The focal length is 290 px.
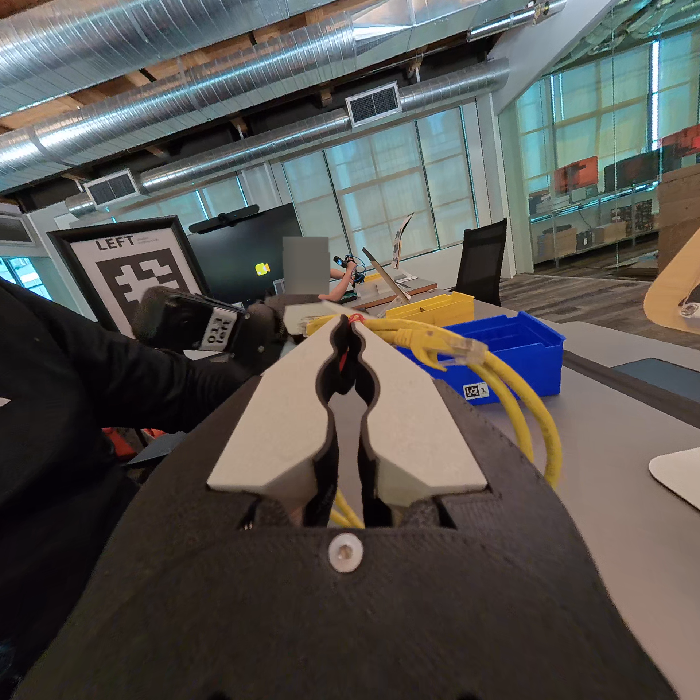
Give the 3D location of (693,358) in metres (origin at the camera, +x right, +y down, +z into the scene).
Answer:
(0.572, 0.014, 0.488)

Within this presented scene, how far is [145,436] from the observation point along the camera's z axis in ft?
5.327

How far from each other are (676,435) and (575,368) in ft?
0.698

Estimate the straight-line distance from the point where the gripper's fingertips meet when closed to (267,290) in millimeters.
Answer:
4015

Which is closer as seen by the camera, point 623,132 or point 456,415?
point 456,415

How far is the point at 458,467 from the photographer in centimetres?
6.8

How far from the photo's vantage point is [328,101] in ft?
13.589

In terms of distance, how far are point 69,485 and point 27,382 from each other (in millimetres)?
112

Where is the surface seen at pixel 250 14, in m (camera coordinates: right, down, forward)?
(-0.715, -2.409, 2.106)

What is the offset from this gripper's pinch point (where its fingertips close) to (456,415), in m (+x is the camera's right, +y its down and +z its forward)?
(0.029, 0.033, -0.071)

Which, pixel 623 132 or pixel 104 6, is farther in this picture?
pixel 623 132

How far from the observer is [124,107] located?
2696 millimetres

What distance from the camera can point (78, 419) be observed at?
324 mm

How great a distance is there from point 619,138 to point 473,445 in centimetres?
670.8

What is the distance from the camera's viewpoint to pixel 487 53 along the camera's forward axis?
4.088 meters

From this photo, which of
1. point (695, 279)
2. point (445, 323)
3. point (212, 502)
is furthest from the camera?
point (445, 323)

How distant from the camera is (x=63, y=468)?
0.291 metres

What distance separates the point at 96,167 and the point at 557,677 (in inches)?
245.77

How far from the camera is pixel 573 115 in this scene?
4.360m

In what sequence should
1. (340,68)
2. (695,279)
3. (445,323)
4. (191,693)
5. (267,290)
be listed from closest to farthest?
(191,693), (695,279), (445,323), (340,68), (267,290)

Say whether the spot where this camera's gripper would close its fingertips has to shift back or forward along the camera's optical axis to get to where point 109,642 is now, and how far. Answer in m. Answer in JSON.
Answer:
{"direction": "back", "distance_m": 0.112}

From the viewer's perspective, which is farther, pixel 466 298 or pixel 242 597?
pixel 466 298

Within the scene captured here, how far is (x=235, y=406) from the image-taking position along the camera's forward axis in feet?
0.275

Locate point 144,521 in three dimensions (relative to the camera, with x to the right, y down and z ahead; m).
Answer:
(-0.040, 0.033, 0.057)

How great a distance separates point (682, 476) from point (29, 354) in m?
0.689

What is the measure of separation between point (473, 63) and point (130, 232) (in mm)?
5557

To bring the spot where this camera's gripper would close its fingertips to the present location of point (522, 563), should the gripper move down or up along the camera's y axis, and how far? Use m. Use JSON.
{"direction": "down", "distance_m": 0.052}
